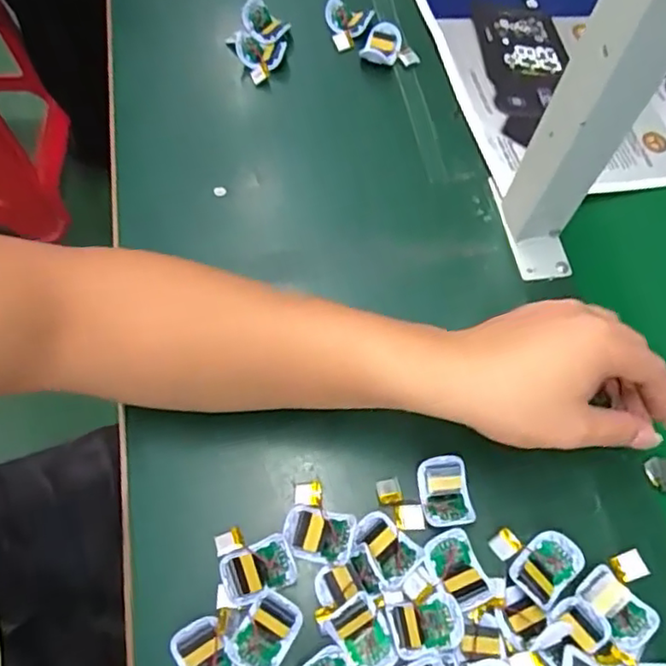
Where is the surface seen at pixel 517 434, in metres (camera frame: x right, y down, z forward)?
(0.101, 0.055, 0.340)

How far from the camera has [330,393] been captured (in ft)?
1.18

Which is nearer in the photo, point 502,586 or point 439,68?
point 502,586

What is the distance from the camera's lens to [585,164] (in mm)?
404

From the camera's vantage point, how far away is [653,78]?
339mm

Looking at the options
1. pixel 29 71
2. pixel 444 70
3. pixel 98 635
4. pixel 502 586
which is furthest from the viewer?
pixel 29 71

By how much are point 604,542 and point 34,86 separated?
145.7 centimetres

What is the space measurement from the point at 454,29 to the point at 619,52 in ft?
0.98

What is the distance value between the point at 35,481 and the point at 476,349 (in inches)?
15.14

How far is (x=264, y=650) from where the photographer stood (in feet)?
1.15

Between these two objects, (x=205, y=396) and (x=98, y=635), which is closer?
(x=205, y=396)

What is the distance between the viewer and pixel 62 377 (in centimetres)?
34.6

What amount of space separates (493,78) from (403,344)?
0.34 m

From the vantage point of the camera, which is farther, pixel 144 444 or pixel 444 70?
pixel 444 70

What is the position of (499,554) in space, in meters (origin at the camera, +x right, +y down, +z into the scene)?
(0.101, 0.135, 0.378)

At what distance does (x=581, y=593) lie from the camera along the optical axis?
361 mm

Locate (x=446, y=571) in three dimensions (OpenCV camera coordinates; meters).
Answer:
(0.068, 0.143, 0.371)

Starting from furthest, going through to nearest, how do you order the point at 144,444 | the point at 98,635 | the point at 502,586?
the point at 98,635, the point at 144,444, the point at 502,586

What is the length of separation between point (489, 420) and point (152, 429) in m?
0.22

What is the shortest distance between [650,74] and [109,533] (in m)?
0.49

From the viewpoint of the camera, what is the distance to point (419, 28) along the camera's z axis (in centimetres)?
58.4

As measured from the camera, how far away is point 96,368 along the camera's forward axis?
342mm

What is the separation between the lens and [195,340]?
1.110ft
